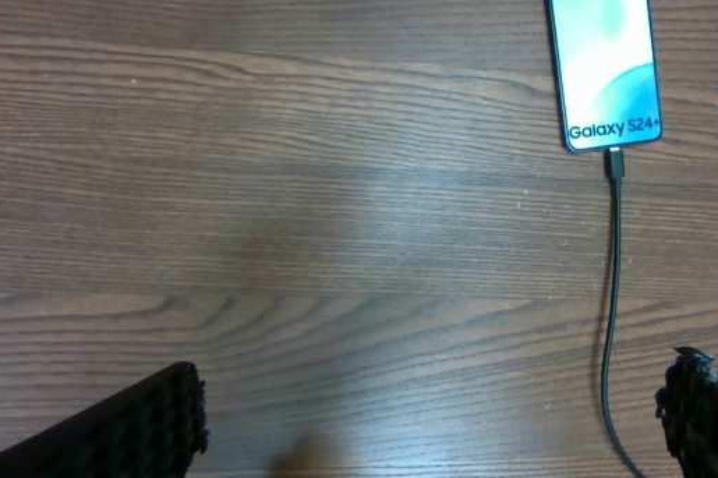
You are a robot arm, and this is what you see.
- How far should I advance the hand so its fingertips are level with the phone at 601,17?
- 286 mm.
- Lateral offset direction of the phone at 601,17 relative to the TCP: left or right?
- Right.
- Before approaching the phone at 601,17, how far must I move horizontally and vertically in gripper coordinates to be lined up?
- Right: 130 mm and up: 66 mm.
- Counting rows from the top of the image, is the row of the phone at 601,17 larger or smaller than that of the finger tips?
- Smaller.
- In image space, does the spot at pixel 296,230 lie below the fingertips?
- No.
